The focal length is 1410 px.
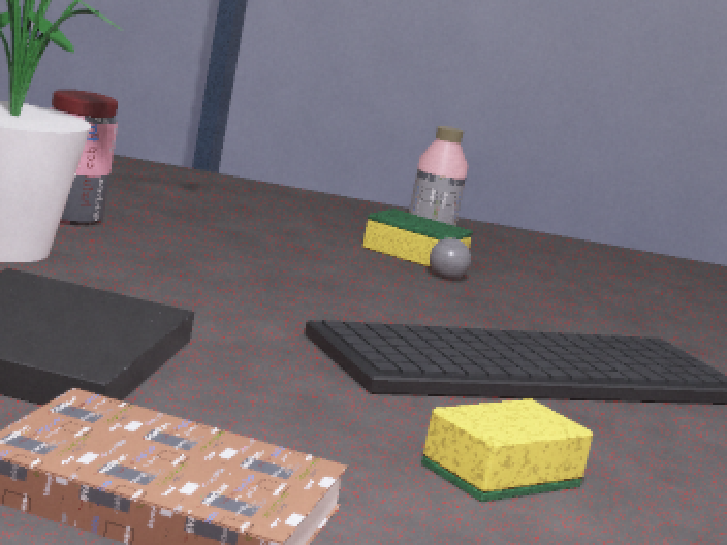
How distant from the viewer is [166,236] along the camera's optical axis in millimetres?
1386

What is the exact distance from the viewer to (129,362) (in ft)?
3.066

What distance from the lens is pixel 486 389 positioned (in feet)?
3.547

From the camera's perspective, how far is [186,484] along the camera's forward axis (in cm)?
76.1

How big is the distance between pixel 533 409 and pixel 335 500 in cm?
18.4

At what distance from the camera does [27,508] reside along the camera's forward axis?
0.749 meters

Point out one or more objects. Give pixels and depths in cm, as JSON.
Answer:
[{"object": "ball", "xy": [449, 259], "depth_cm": 140.8}, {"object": "book", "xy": [160, 484], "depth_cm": 75.4}, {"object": "keyboard", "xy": [521, 364], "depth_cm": 112.9}, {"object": "box", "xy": [38, 339], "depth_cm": 94.4}]

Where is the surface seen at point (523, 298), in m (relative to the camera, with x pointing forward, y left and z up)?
(1.415, -0.160, -0.026)

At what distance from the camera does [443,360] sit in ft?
3.608

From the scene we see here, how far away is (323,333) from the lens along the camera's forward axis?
1.121 meters

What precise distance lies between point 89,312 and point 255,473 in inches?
11.06

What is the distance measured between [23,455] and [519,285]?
0.791 metres

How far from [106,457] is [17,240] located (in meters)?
0.461

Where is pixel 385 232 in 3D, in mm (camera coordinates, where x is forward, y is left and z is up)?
(1482, -23, 42)

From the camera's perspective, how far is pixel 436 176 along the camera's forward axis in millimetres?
1579
